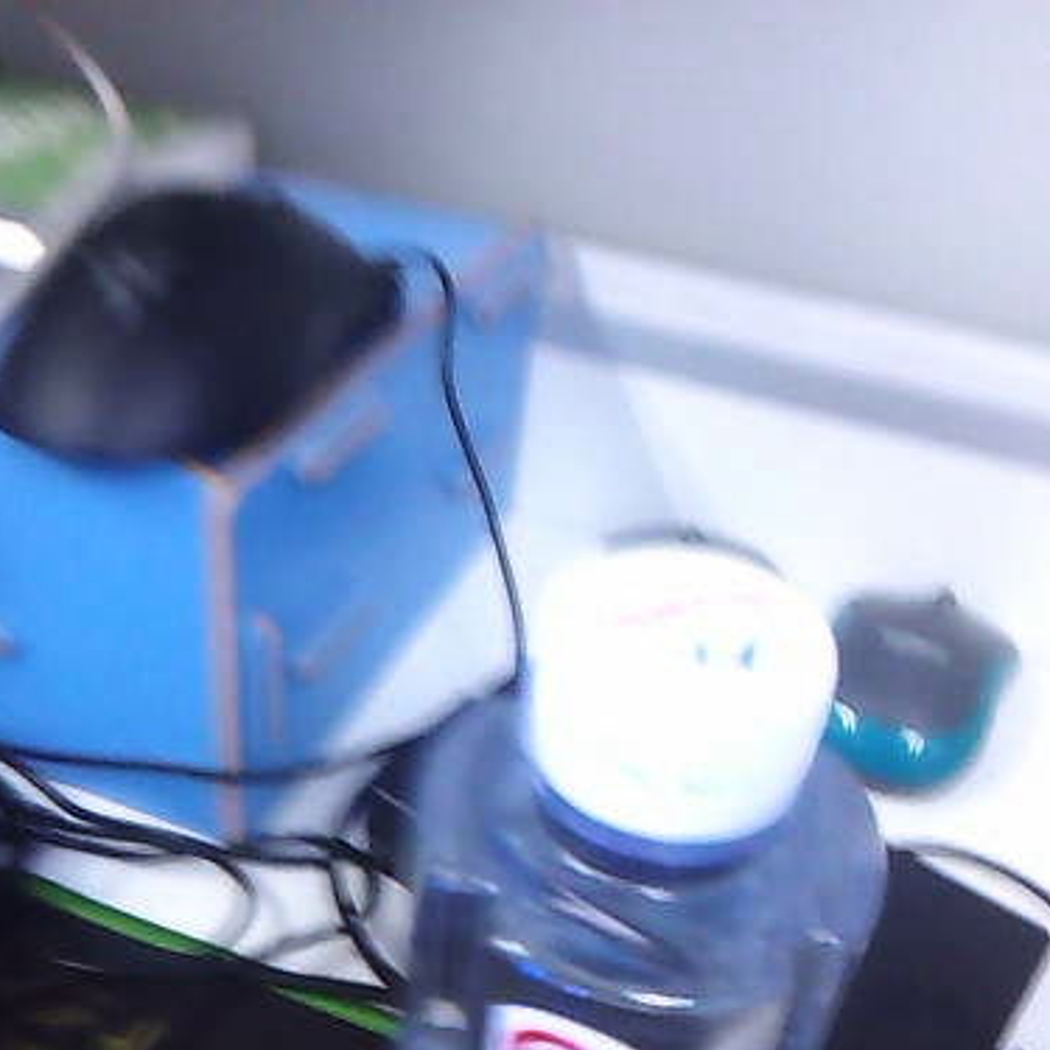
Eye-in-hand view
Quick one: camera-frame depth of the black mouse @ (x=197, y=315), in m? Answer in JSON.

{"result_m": 0.294}

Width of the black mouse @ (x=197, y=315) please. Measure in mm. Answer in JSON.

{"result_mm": 69}

